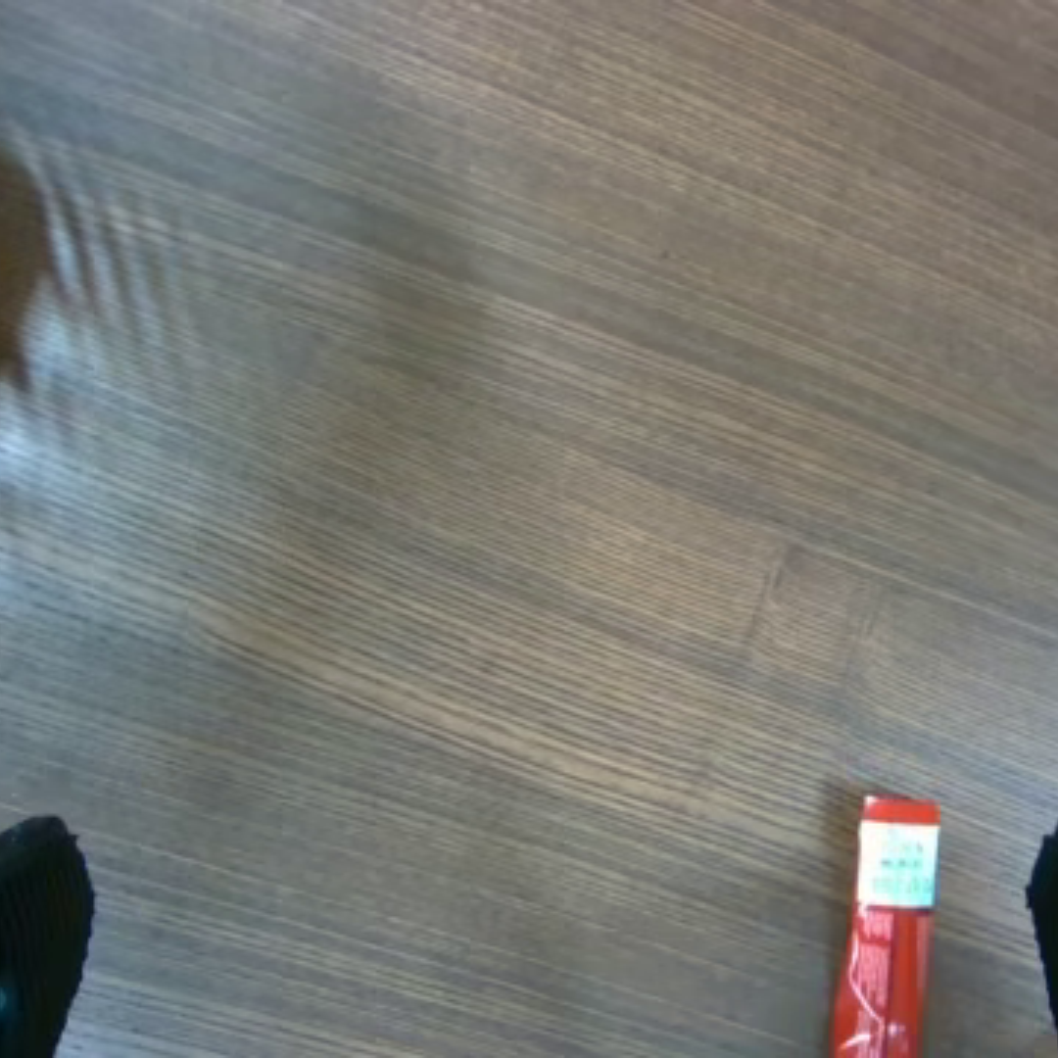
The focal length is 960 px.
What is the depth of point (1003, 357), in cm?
34.3
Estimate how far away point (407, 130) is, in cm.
31.4
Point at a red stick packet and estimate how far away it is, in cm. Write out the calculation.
Pixel: (889, 950)
Opposite edges: (849, 926), (931, 933)
Span in the image = √((931 − 849)² + (933 − 926)²) = 82 px
Real span ≈ 2.8 cm
Depth = focal length × real span ÷ span in the image = 960 × 2.8 ÷ 82 = 32.8 cm
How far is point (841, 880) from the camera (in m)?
0.31
